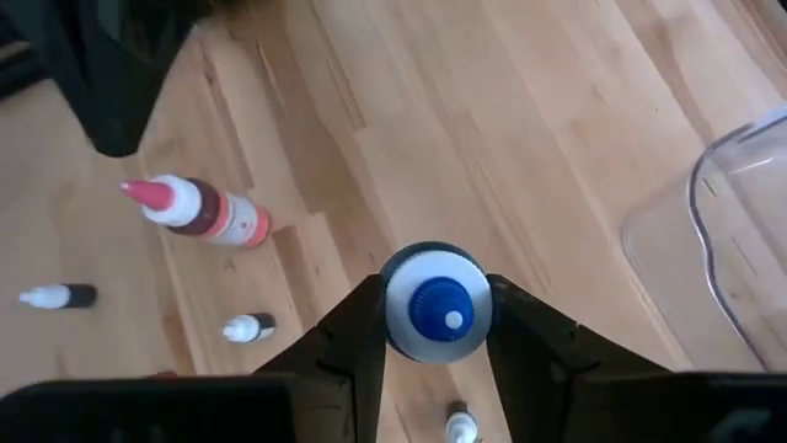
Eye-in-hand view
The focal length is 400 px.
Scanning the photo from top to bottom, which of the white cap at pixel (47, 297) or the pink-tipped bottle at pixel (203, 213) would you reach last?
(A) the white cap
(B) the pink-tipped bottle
A
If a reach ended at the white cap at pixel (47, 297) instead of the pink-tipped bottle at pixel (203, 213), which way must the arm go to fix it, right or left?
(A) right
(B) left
A
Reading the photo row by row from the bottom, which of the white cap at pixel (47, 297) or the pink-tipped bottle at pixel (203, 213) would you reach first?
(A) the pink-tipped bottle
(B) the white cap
B
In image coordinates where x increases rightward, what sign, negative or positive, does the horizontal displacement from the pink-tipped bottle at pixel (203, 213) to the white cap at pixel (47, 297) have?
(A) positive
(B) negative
B
